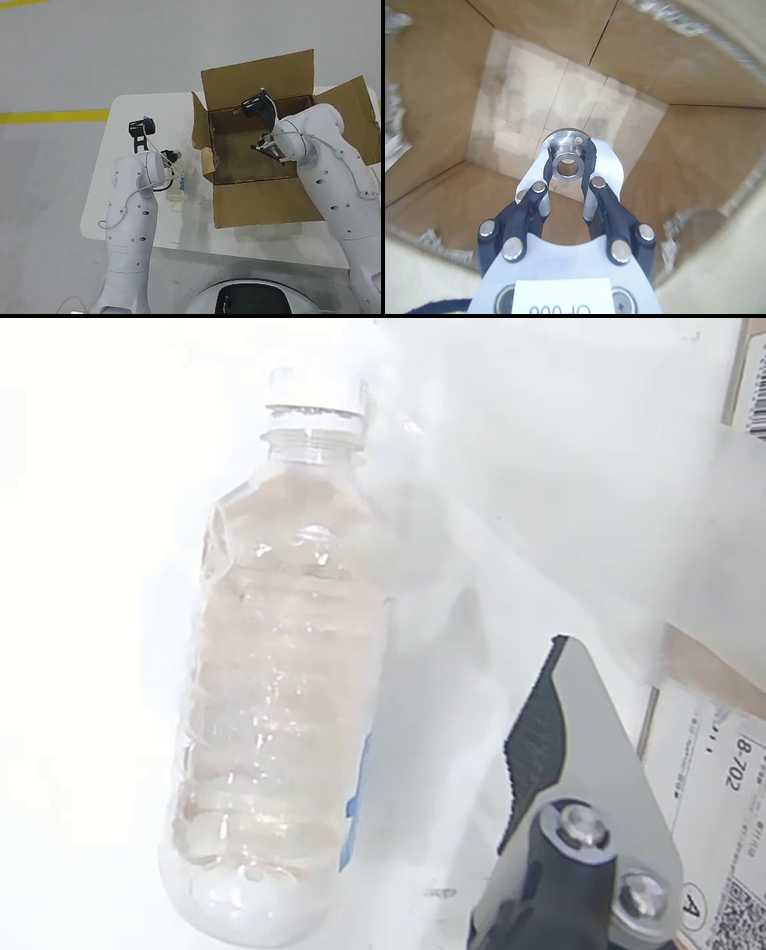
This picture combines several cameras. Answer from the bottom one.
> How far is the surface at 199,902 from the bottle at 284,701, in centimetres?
~7cm
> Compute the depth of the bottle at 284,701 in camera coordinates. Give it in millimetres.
~188mm
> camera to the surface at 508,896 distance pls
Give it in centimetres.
~9cm
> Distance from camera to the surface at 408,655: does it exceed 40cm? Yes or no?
no
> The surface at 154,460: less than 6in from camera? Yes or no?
no
